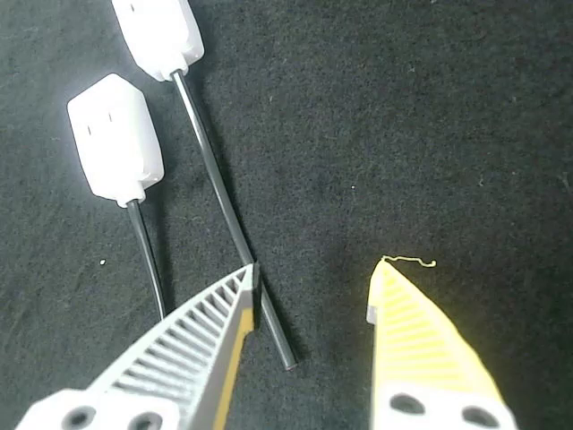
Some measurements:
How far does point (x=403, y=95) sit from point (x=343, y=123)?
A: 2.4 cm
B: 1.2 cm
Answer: A: 2.4 cm
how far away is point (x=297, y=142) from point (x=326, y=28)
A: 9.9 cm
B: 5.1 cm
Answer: B: 5.1 cm
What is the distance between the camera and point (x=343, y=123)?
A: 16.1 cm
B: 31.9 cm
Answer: A: 16.1 cm
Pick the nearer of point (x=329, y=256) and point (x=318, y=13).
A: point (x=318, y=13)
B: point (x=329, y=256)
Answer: B: point (x=329, y=256)
